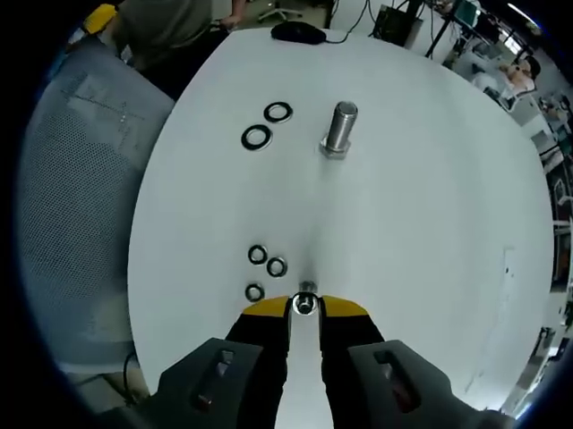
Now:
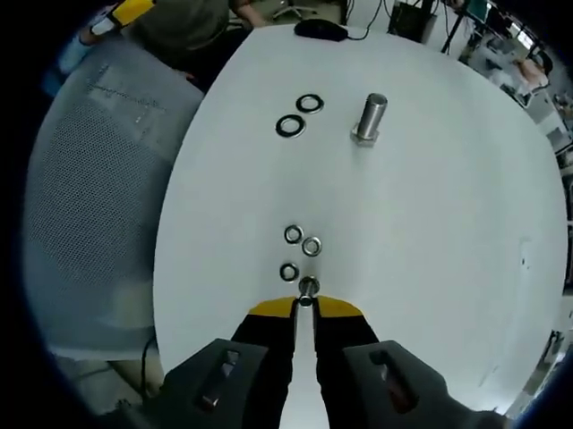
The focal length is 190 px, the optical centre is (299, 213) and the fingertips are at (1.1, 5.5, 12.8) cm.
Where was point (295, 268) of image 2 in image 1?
[260, 288]
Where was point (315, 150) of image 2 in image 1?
[281, 163]
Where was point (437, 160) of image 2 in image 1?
[415, 170]
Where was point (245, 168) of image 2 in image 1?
[210, 183]
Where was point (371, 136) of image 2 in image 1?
[341, 147]
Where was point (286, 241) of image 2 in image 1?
[251, 262]
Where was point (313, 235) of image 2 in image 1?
[278, 255]
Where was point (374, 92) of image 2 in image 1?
[344, 100]
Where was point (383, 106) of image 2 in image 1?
[353, 116]
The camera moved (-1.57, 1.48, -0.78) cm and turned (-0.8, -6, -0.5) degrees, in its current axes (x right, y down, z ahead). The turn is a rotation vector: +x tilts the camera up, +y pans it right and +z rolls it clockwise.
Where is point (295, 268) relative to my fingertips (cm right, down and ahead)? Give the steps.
Match in image 1: (260, 288)
Lens distortion: too large to triangulate
Estimated depth ≈ 18.0 cm
Right of the camera = (x − centre x) × depth / focal length = (295 − 299) × 18.0 / 190 = -0.4 cm
Down from the camera = (y − centre y) × depth / focal length = (268 − 213) × 18.0 / 190 = 5.2 cm
Offset = (right, down, depth) − fingertips = (-0.4, 5.2, 18.0) − (1.1, 5.5, 12.8) = (-1.5, -0.3, 5.2) cm
Between the fingers? no
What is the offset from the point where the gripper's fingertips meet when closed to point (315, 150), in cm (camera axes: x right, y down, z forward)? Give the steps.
Match in image 1: (281, 163)
Lens distortion: small
Without the rotation = (281, 163) rotated by (0.8, 6, 0.5) degrees = (301, 160)
Parallax in x = 301 − 315 = -14 px
Pixels from centre = 301 − 299 = 2 px
Depth = (focal length × move right − pixels from centre × move ahead) / parallax = (190 × (-1.57) − 2 × (-0.78)) / (-14) = (-298.3 − (-1.56)) / (-14) = -296.74 / (-14) = 21.2 cm
Right of the camera ≈ 1.8 cm
Down from the camera ≈ -7.4 cm
Offset = (right, down, depth) − fingertips = (1.8, -7.4, 21.2) − (1.1, 5.5, 12.8) = (0.7, -12.9, 8.4) cm
Between the fingers? no
